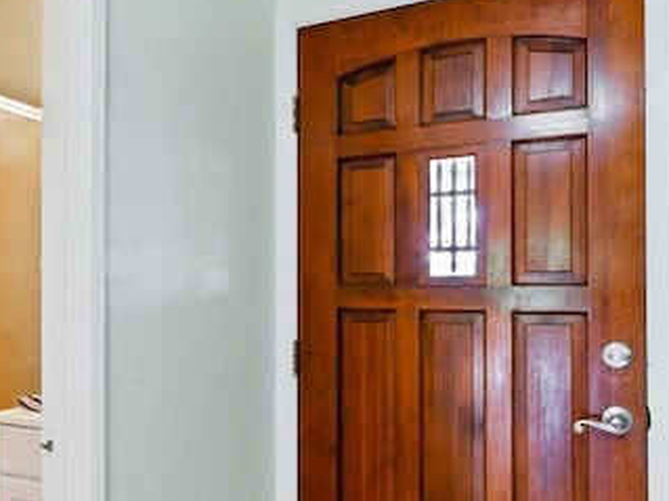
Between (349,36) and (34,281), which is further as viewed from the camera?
(34,281)

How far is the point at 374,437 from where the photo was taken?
2104mm

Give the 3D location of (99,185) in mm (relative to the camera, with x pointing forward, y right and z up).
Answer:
(1414, -451, 125)

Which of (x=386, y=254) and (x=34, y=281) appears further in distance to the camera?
(x=34, y=281)

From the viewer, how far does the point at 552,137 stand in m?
1.90

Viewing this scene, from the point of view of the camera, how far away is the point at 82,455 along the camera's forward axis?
1.39 metres

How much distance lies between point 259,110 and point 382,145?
362 millimetres

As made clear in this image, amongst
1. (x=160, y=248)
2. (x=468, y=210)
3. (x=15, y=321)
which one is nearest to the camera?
(x=160, y=248)

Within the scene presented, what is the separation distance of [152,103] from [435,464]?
45.6 inches

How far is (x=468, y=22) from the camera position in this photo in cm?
199

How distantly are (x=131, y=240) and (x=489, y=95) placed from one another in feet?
3.23

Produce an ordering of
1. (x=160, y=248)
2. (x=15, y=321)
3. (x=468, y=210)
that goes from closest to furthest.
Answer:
(x=160, y=248)
(x=468, y=210)
(x=15, y=321)

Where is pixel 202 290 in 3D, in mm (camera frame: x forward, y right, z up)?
(1819, -322, -96)

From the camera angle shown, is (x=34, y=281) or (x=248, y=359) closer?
(x=248, y=359)

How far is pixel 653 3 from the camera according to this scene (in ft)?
5.87

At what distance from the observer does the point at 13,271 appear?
2651mm

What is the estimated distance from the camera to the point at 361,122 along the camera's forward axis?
2142mm

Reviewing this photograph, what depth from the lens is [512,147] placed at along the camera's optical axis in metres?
1.94

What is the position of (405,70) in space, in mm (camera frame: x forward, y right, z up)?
(2069, 186, 487)

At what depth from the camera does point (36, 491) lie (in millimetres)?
2124

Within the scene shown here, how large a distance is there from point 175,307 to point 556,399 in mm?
930

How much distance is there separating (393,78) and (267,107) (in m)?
0.37

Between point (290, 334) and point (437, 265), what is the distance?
0.48 metres
